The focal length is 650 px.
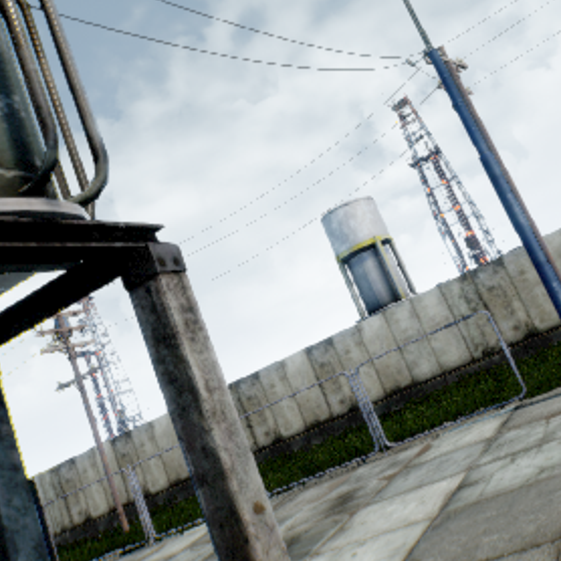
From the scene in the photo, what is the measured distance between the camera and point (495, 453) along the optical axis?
35.0 feet

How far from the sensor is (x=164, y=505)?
28576 millimetres

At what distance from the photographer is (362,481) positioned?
1385cm

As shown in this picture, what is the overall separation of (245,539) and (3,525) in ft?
7.25

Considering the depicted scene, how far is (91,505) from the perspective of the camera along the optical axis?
32126 mm

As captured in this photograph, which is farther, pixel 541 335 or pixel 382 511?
pixel 541 335

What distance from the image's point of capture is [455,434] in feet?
46.6

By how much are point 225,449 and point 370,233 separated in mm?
39923

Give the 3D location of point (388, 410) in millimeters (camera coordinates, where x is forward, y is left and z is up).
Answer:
(24562, -4140, -4702)

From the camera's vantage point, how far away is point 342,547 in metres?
9.36

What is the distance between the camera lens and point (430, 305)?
23.5 meters

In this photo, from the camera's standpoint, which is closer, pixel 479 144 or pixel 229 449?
pixel 229 449

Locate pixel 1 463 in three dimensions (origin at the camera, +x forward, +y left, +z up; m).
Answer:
(5.67, 2.20, -1.41)

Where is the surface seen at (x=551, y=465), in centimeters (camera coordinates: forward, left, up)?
(844, -355, -235)

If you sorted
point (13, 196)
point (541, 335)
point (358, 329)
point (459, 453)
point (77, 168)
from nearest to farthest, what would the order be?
point (13, 196)
point (77, 168)
point (459, 453)
point (541, 335)
point (358, 329)

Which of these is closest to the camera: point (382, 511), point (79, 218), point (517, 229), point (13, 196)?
point (13, 196)

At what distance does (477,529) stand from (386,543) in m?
1.52

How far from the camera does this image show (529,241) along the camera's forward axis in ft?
42.1

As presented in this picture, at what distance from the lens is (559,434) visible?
9.82 meters

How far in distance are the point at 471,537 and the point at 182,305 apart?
451cm

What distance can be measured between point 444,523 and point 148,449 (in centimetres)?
2386

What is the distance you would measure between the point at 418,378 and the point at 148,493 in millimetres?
13767

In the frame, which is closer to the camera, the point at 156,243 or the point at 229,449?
the point at 229,449
